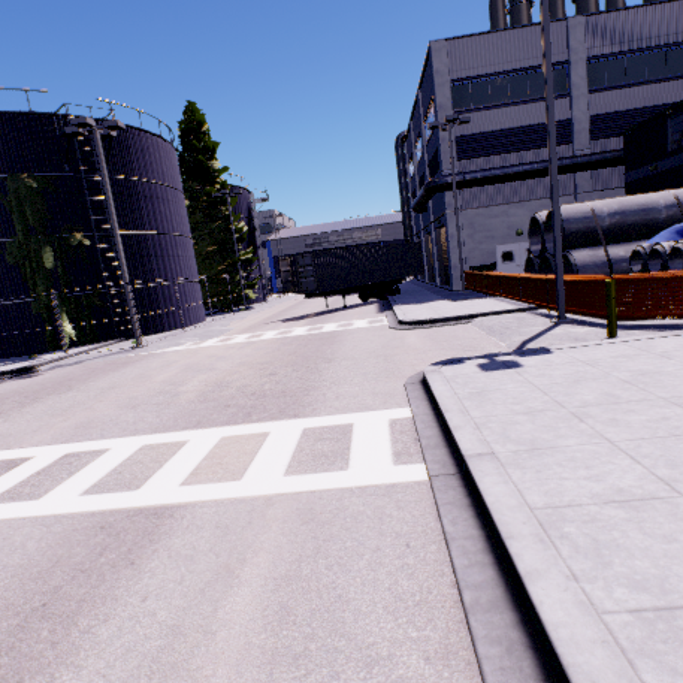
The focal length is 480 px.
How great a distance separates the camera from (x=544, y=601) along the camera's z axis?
298 centimetres

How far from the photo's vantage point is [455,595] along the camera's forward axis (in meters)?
3.55

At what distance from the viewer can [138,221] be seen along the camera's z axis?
28326mm

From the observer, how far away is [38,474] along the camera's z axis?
24.2 ft

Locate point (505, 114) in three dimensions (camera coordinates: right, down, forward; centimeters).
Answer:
(1011, -1394, 2971)

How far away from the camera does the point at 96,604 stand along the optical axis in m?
3.99

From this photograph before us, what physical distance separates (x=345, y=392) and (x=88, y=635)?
6.70m

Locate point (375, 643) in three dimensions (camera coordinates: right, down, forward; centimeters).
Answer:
(23, 204, 319)

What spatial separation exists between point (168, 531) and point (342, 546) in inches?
78.8

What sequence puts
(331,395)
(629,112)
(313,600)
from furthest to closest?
(629,112), (331,395), (313,600)

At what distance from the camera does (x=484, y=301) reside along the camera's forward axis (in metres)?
21.6

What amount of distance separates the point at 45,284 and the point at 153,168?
985 cm

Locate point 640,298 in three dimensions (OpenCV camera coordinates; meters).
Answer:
(7.66, -1.10, 12.31)

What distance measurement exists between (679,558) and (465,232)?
29.5 metres

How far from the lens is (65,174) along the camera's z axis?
83.1ft

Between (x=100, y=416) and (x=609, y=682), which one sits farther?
(x=100, y=416)

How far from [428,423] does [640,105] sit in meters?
31.7

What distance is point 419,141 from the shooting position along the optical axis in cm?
4239

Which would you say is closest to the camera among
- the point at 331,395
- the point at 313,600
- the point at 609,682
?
the point at 609,682

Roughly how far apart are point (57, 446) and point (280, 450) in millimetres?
4673

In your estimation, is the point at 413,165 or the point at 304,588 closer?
the point at 304,588

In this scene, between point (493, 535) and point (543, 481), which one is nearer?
point (493, 535)

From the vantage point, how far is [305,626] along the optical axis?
343 cm
